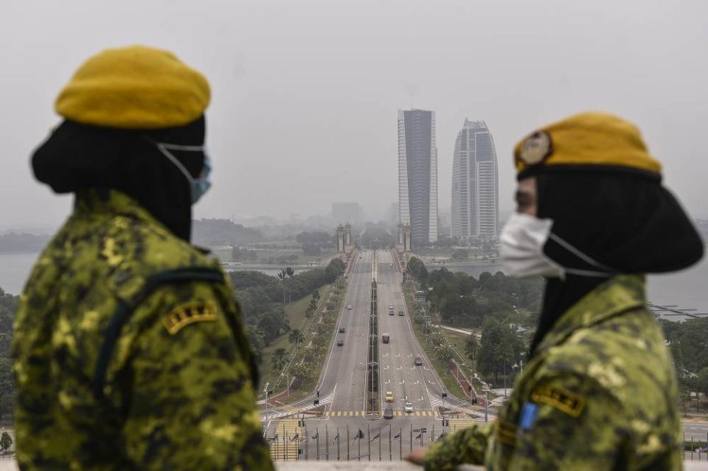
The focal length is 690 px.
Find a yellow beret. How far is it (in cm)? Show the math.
Location: (134, 90)
Opposite edges: (59, 94), (208, 88)
Size in the image = √((208 - 59)² + (94 - 88)²) = 149 px
True size ≈ 24.3 cm
Distance = focal length × true size / size in the image = 690 × 24.3 / 149 = 112.5 cm
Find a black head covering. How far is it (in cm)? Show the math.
Location: (609, 231)
Opposite edges: (546, 253), (680, 206)
Size in the image = √((680 - 546)² + (253 - 206)²) = 142 px
True size ≈ 25.4 cm
Distance = focal length × true size / size in the image = 690 × 25.4 / 142 = 123.4 cm
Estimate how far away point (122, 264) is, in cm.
103.0
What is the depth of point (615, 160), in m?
1.245
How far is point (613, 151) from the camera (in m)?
1.249
